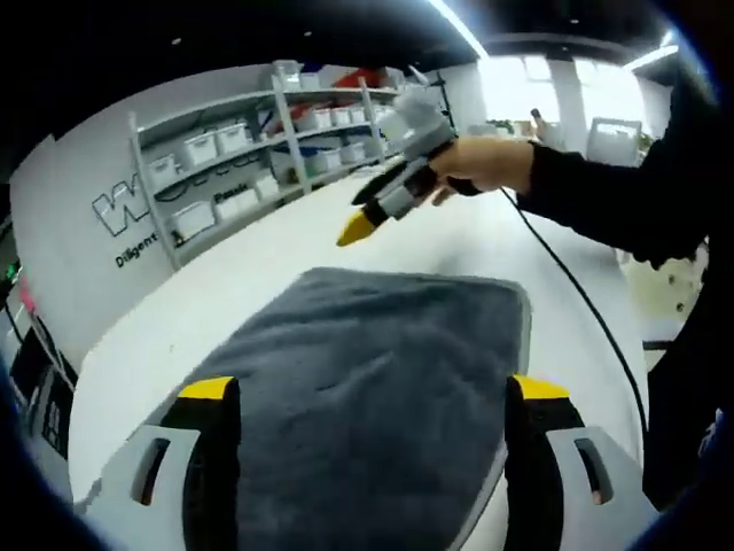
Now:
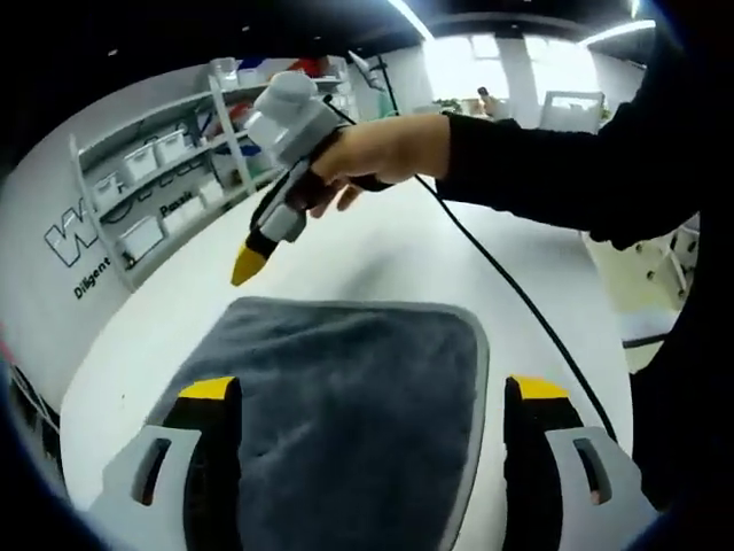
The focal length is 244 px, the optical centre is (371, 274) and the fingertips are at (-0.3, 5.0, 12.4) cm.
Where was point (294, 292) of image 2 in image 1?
[371, 264]
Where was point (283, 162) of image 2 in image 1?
[404, 155]
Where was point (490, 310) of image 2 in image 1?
[539, 288]
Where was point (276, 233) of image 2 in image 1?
[390, 209]
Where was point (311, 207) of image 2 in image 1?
[420, 195]
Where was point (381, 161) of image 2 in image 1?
[479, 170]
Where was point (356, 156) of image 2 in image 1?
[462, 163]
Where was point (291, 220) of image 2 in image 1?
[406, 201]
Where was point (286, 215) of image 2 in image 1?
[402, 195]
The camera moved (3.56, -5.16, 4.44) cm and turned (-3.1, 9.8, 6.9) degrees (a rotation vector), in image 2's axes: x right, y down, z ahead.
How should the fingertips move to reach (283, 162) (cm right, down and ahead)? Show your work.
In image 1: (404, 155)
Lens distortion: too large to triangulate
Depth ≈ 18.8 cm
Right of the camera ≈ -7.7 cm
Down from the camera ≈ -9.8 cm
From the fingertips = (right, down, depth) - fingertips = (-7.7, -9.8, 18.8) - (-0.3, 5.0, 12.4) = (-7.4, -14.8, 6.4) cm
Would closing now pinch that exact spot? no
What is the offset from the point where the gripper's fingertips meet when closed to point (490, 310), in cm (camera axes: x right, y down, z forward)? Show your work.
In image 1: (539, 288)
Lens distortion: too large to triangulate
Depth ≈ 20.8 cm
Right of the camera ≈ 11.1 cm
Down from the camera ≈ 3.3 cm
From the fingertips = (right, down, depth) - fingertips = (11.1, 3.3, 20.8) - (-0.3, 5.0, 12.4) = (11.4, -1.7, 8.4) cm
Would closing now pinch that exact spot? no
